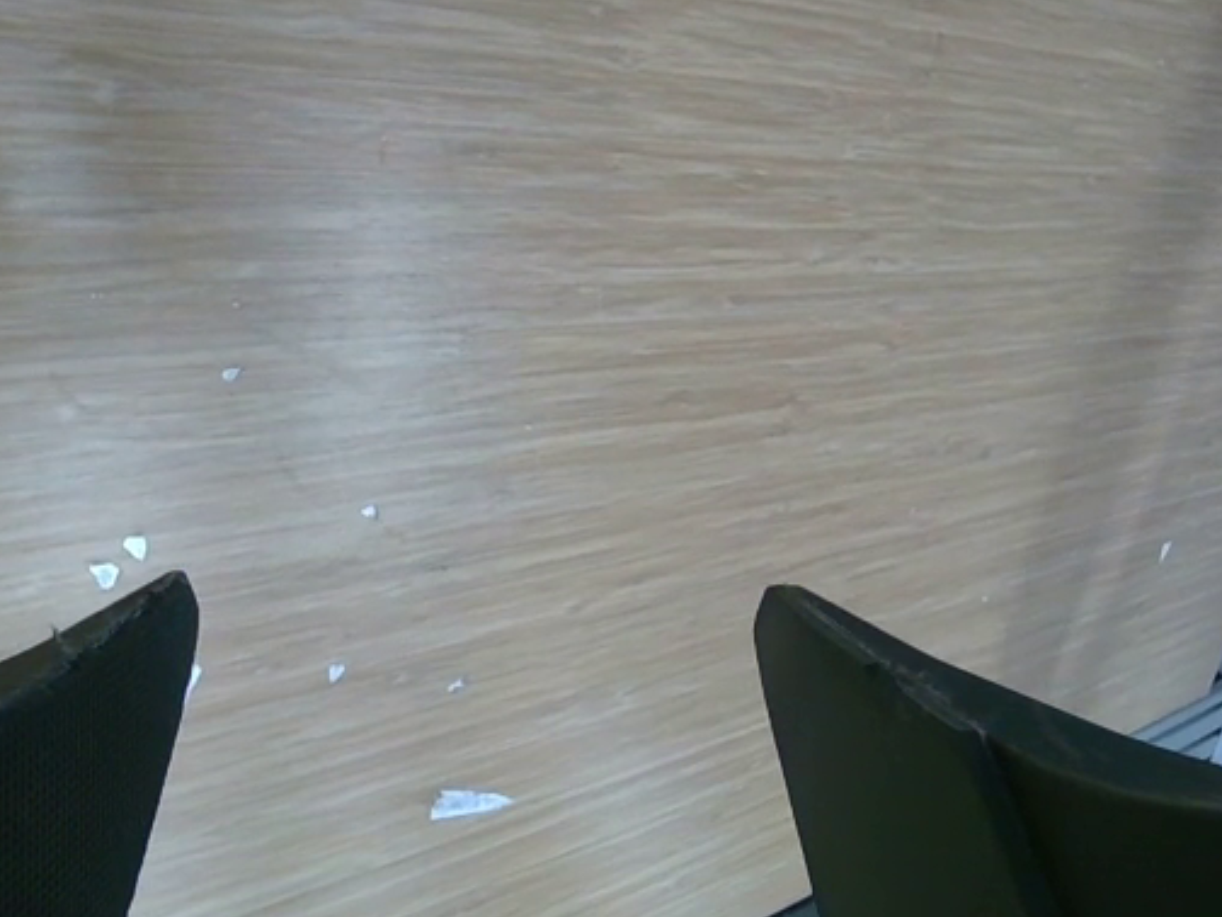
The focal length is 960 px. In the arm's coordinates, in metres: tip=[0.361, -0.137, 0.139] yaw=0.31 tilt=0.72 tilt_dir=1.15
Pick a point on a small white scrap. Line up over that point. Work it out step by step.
Small white scrap: at (457, 804)
Spot straight below the gripper: (245, 395)
Offset right in the image ≈ 0.063 m
Offset up in the image ≈ -0.163 m
Image right, in the arm's axes = (cos(yaw), sin(yaw)) = (cos(0.31), sin(0.31)) = (0.952, 0.305)
Image up, in the arm's axes = (-sin(yaw), cos(yaw)) = (-0.305, 0.952)
Move = offset right × image right + offset up × image up = 0.063 × (0.952, 0.305) + (-0.163) × (-0.305, 0.952) = (0.110, -0.136) m
New position = tip + move = (0.361, -0.137) + (0.110, -0.136) = (0.471, -0.273) m
Length of the move = √(0.110² + (-0.136)²) = 0.175 m
Lined up already (within 0.02 m)? 0.175 ≥ 0.02, so no
